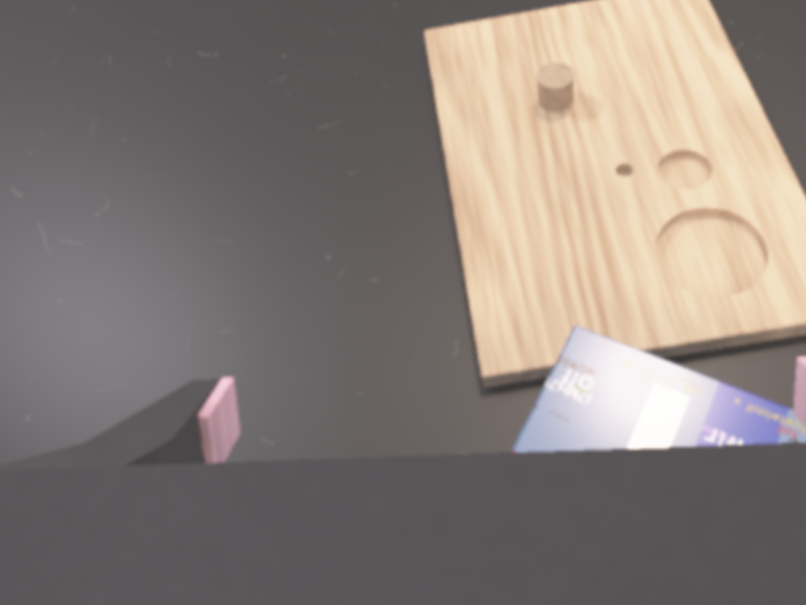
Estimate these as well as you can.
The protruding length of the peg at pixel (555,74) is 0.5 inches.
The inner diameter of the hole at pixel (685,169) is 0.8 inches.
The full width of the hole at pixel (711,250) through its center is 1.5 inches.
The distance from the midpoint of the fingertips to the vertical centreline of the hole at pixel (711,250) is 4.7 inches.
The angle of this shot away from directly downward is 32°.
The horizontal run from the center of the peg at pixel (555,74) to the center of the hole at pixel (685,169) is 2.4 inches.
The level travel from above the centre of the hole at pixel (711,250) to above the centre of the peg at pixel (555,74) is 3.7 inches.
